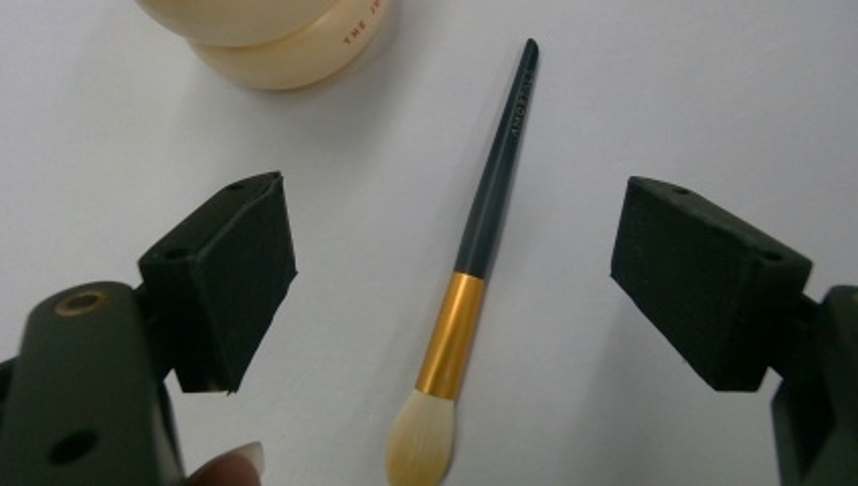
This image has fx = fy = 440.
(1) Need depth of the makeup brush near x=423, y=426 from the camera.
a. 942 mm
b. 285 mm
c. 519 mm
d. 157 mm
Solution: d. 157 mm
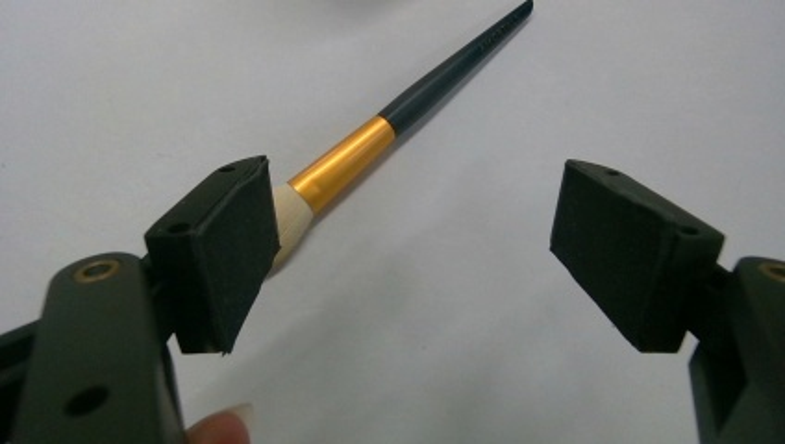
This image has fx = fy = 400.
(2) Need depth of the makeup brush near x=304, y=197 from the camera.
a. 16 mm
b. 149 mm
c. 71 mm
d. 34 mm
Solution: b. 149 mm
